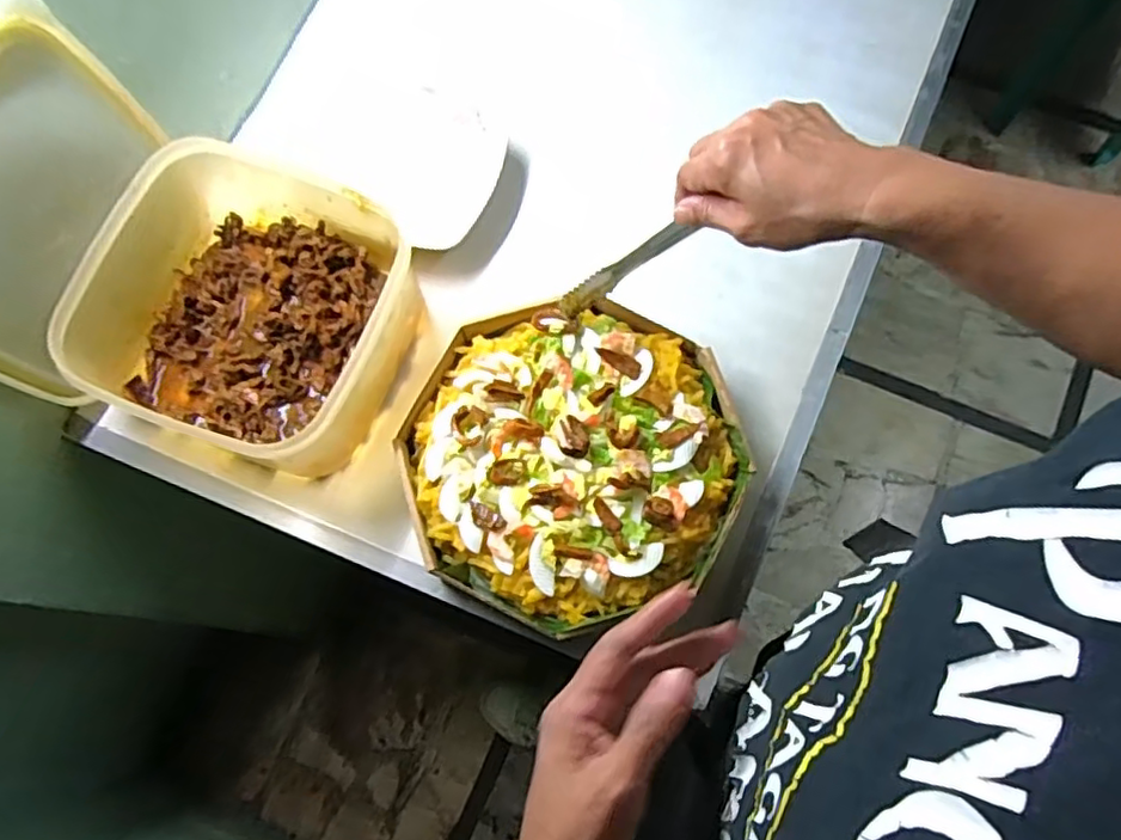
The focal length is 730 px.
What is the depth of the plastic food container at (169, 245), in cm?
56.0
